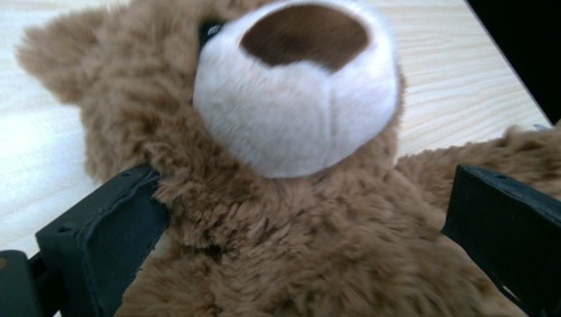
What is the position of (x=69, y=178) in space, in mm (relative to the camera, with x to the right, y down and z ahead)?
(-113, 11, 152)

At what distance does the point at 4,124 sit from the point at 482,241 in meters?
0.221

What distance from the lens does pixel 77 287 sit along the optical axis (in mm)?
58

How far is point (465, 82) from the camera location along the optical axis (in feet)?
1.009

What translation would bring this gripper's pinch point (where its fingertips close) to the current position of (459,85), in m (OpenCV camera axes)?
(0.181, -0.086, 0.190)

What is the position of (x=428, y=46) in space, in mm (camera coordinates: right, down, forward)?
(160, -122, 309)

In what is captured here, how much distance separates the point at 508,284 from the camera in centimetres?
7.6

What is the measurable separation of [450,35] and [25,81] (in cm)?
39.8

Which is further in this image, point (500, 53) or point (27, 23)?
point (500, 53)

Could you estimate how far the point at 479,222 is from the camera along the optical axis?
8.5 centimetres

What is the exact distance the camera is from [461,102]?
0.292 m

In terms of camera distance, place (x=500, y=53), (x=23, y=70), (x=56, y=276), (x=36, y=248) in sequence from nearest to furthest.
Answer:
(x=56, y=276), (x=36, y=248), (x=23, y=70), (x=500, y=53)

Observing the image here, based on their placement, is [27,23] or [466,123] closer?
[27,23]

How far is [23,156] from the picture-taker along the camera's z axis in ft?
0.490

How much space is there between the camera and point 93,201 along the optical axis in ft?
0.230

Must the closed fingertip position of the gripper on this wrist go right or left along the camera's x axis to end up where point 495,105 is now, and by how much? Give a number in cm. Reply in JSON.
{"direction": "right", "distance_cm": 22.6}

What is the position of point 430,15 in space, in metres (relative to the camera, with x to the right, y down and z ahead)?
(0.177, -0.169, 0.335)

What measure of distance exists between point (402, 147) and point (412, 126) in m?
0.028

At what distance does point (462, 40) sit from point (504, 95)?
3.18 inches

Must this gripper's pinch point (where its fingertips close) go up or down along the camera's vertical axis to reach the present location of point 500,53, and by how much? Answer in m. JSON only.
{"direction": "up", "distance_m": 0.141}

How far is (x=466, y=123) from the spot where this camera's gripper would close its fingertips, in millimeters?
248

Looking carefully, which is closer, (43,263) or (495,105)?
(43,263)

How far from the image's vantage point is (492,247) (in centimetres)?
8.1

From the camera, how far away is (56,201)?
147mm

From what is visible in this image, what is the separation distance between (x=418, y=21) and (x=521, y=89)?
0.155 m

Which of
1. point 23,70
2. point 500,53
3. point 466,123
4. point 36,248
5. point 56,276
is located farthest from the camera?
point 500,53

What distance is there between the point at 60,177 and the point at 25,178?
0.047 feet
